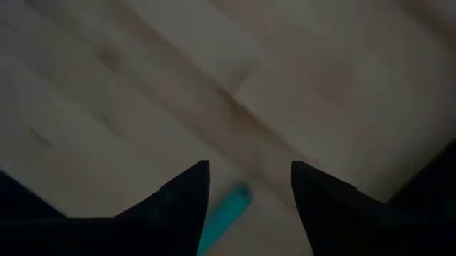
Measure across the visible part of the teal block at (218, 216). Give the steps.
Real size ~ 2.2 cm
Opposite edges: (211, 210), (229, 226)
Size in pixels = sqrt((229 - 211)**2 + (226 - 210)**2) = 24 px
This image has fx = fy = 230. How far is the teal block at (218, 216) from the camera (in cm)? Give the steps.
Depth = focal length * real size / size in pixels = 230 * 2.2 / 24 = 21.1 cm
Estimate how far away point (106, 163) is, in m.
0.227
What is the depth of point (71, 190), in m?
0.237
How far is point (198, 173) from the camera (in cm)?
8.6
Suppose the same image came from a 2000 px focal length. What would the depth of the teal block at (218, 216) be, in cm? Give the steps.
Depth = focal length * real size / size in pixels = 2000 * 2.2 / 24 = 183.3 cm
